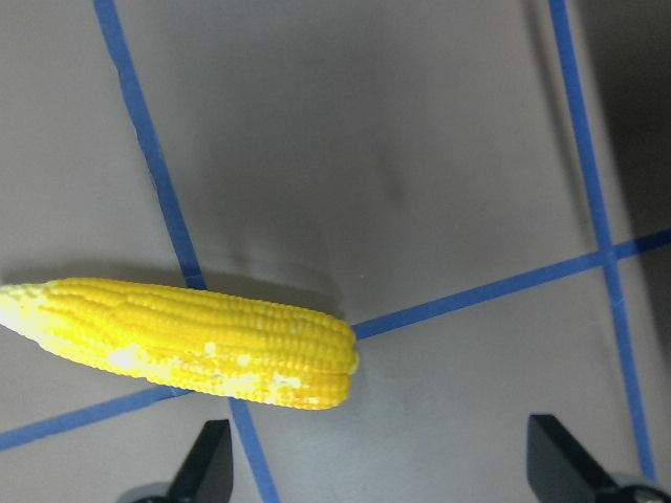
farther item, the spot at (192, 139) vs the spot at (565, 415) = The spot at (565, 415)
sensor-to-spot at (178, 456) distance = 29 cm
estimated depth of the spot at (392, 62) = 27 cm
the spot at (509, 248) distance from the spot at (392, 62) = 13 cm
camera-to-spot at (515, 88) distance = 28 cm
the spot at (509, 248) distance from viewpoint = 29 cm
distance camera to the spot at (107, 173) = 26 cm
